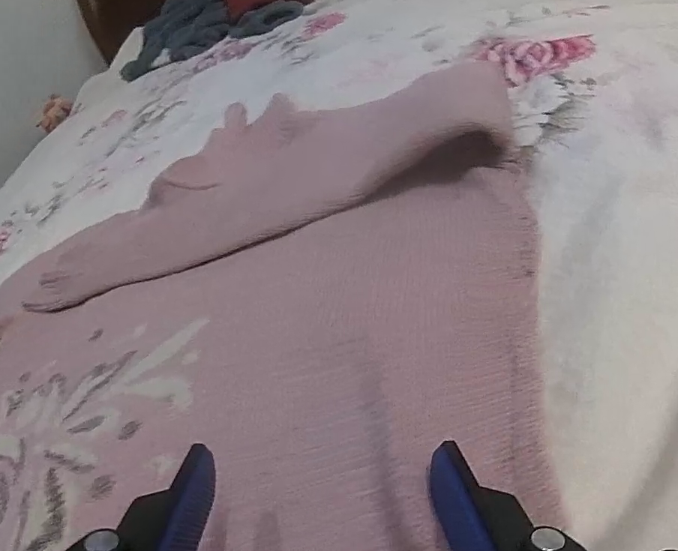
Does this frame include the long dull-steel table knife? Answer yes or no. No
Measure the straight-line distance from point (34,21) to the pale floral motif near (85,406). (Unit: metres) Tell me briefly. It's about 2.226 meters.
